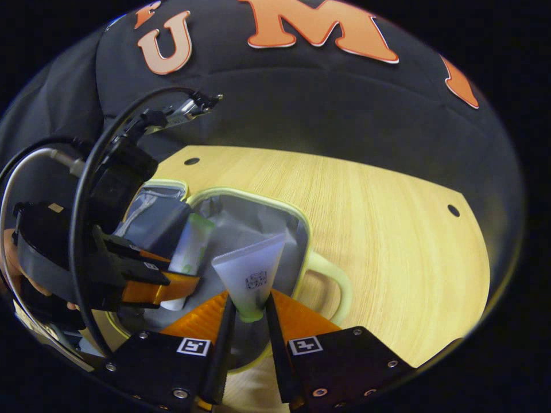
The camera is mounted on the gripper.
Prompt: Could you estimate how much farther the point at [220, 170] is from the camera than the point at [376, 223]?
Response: 15.5 cm

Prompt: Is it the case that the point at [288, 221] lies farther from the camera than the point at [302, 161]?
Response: no

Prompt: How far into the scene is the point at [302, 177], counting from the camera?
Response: 46.1 cm

